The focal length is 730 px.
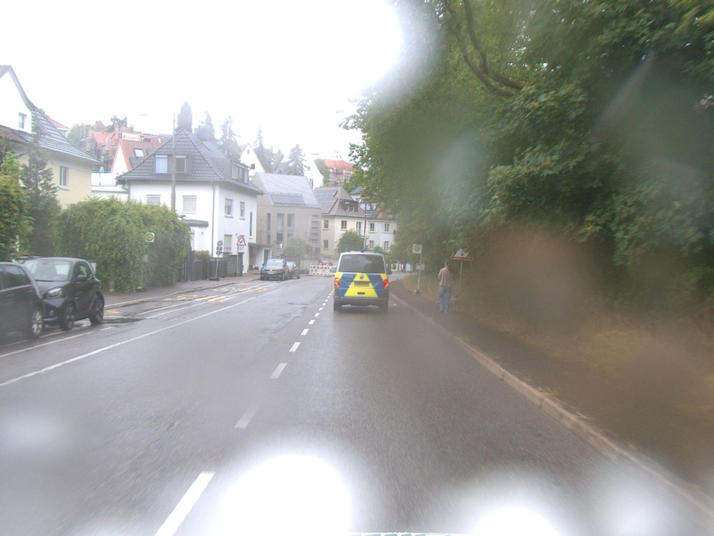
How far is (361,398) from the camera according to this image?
8640 mm

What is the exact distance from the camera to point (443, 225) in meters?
35.1

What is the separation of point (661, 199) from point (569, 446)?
6.48m

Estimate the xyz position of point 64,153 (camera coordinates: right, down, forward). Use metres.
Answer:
(-17.96, -6.72, 44.72)

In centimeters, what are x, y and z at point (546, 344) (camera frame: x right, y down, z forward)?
(349, 134, 1343)

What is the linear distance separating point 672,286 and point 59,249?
30.4 m

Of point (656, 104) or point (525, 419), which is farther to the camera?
point (656, 104)

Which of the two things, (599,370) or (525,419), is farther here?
(599,370)

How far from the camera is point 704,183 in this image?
377 inches

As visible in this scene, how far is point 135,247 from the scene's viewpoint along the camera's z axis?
101ft

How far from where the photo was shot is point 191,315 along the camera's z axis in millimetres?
20922

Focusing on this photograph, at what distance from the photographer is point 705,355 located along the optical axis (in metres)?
10.8

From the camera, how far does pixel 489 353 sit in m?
12.2

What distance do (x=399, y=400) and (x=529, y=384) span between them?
1684mm

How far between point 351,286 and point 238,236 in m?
36.4

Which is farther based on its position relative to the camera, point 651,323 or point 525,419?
point 651,323

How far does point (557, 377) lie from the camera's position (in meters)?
9.45

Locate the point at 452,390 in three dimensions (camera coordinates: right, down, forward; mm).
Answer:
(1235, 1492, 9340)

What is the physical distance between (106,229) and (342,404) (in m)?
24.6

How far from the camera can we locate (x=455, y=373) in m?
10.7

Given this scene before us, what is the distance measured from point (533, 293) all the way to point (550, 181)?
7.84 meters

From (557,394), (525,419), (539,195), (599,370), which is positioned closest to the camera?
(525,419)

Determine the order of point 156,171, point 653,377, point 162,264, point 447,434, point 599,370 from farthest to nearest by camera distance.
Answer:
point 156,171 → point 162,264 → point 599,370 → point 653,377 → point 447,434
